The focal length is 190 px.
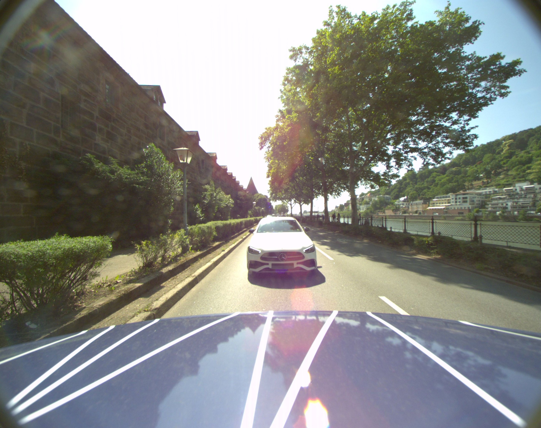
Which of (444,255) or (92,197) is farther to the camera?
(92,197)

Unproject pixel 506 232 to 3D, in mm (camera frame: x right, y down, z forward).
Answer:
(10082, 719, 8148)

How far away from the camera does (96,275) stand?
270cm

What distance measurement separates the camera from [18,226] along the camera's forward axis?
5.86 m

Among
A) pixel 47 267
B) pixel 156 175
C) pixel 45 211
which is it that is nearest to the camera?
pixel 47 267

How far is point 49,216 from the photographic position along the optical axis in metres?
6.43

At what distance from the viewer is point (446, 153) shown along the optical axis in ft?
53.5

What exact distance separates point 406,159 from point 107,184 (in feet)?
76.4

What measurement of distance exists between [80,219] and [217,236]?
5.44 meters

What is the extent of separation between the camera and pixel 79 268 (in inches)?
94.4

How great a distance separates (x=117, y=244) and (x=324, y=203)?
25683mm

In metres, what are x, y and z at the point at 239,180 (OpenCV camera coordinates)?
(-9.70, -10.69, 56.78)

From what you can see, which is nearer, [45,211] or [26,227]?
[26,227]

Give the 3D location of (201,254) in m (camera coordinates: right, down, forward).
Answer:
(-2.40, 1.31, 6.46)

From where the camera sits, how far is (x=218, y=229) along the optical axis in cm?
891

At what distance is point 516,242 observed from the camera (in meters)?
7.81

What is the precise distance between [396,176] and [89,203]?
29.0 metres

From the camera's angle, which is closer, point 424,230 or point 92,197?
point 92,197

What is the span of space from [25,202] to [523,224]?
17.9 meters

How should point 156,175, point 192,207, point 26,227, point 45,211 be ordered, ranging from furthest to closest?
point 192,207, point 156,175, point 45,211, point 26,227

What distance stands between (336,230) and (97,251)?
17.4 m

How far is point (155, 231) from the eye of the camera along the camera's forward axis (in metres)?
10.4

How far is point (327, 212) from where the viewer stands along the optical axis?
1130 inches
